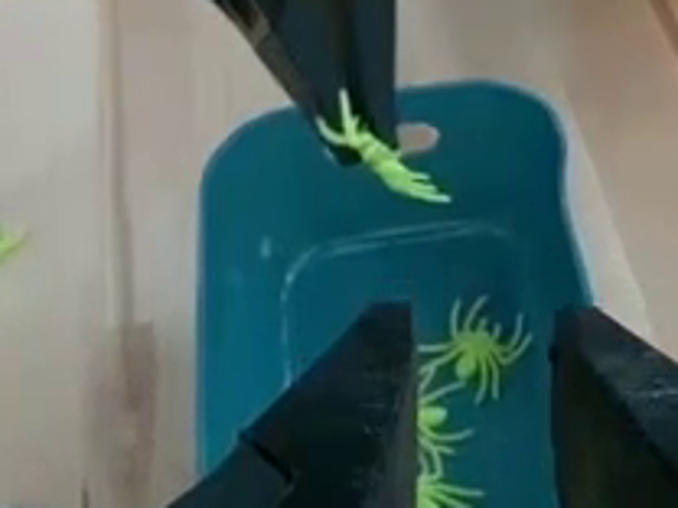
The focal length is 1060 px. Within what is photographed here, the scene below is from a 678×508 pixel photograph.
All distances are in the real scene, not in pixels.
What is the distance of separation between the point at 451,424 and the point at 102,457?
0.104m

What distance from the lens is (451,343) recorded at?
0.319 metres

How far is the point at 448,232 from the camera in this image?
34.0 centimetres

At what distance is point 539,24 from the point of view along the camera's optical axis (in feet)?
1.309

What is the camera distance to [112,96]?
0.409 metres

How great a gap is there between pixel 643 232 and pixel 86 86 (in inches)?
8.58

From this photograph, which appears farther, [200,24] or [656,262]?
[200,24]

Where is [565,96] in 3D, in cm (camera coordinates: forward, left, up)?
(37.7, -8.2, 5.7)

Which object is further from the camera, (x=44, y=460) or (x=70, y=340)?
(x=70, y=340)

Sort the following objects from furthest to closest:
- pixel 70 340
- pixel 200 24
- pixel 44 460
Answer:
pixel 200 24
pixel 70 340
pixel 44 460

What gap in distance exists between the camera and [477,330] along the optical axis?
321mm

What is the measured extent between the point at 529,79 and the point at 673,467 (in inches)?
12.77

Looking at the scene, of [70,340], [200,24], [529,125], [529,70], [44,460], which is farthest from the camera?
[200,24]

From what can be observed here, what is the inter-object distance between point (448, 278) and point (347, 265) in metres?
0.033

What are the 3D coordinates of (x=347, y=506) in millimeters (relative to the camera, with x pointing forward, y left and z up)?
(67, -1, -16)

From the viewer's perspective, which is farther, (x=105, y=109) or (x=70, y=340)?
(x=105, y=109)

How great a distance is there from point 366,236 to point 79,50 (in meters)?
0.160

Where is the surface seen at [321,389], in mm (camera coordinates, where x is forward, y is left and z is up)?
(86, 1, -11)

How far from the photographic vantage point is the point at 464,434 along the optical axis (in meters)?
0.304

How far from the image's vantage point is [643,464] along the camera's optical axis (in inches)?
3.05

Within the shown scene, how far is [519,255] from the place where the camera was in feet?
1.085

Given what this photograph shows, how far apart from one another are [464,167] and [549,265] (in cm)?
4.0

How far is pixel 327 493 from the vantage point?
6.9 cm
